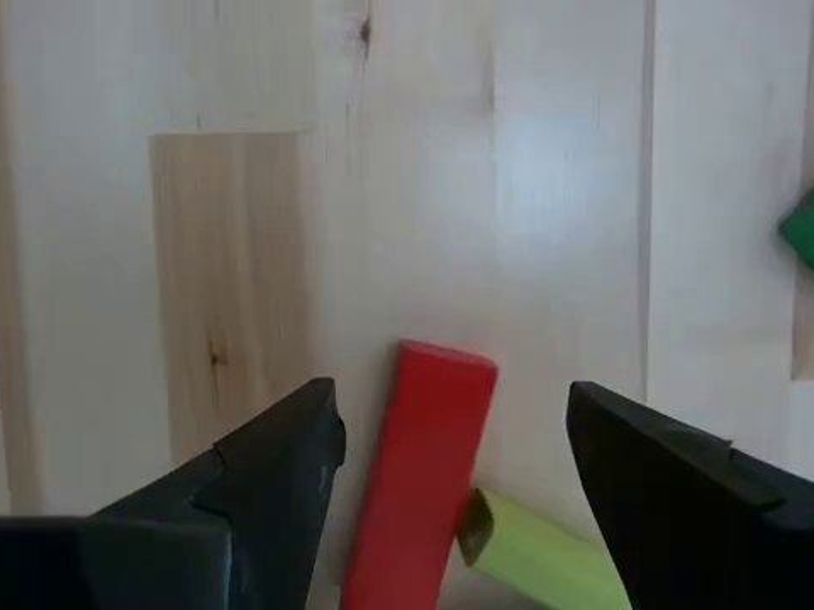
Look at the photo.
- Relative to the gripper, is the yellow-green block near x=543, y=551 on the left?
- nope
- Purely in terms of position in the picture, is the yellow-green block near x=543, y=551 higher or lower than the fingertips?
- lower
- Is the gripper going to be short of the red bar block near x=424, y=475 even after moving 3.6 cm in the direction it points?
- nope
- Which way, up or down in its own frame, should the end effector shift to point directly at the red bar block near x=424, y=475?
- down
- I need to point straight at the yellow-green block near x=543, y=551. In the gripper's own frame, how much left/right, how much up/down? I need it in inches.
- right 0.9 in and down 1.9 in
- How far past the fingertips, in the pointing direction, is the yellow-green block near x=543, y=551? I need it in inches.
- 0.4 in
